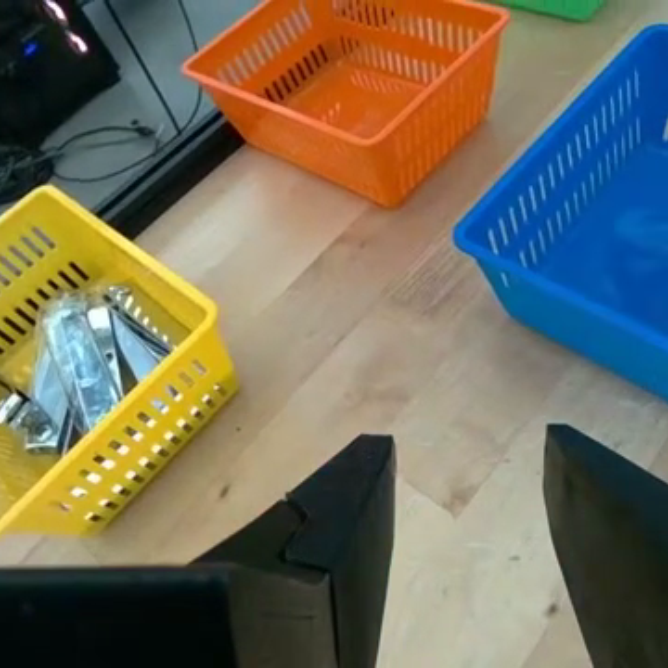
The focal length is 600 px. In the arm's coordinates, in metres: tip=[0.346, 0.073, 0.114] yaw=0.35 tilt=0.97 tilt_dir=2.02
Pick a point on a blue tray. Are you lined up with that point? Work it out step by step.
Blue tray: pixel (652, 234)
Where the gripper would land, going straight down: (495, 592)
Error right in the image ≈ 0.084 m
Error up in the image ≈ 0.149 m
Image right, in the arm's axes = (cos(yaw), sin(yaw)) = (cos(0.35), sin(0.35)) = (0.939, 0.343)
Image up, in the arm's axes = (-sin(yaw), cos(yaw)) = (-0.343, 0.939)
Move = error right * image right + error up * image up = 0.084 * (0.939, 0.343) + 0.149 * (-0.343, 0.939) = (0.028, 0.169) m
Target = tip + move = (0.346, 0.073) + (0.028, 0.169) = (0.374, 0.242) m
Distance to move = sqrt(0.028^2 + 0.169^2) = 0.171 m
Lined up (within 0.02 m)? 0.171 >= 0.02, so no
